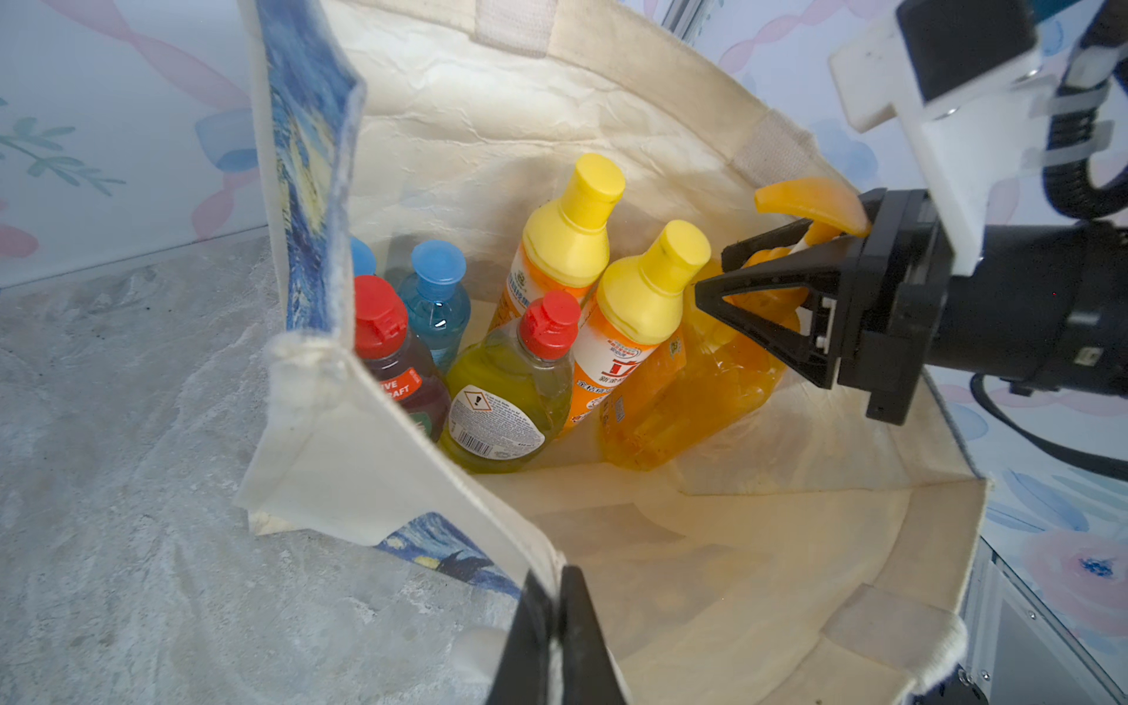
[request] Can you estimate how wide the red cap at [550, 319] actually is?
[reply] I'd say 0.029 m.
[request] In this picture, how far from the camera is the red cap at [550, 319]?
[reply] Depth: 0.196 m.
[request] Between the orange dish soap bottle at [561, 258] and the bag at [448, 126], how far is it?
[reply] 0.087 m or so.
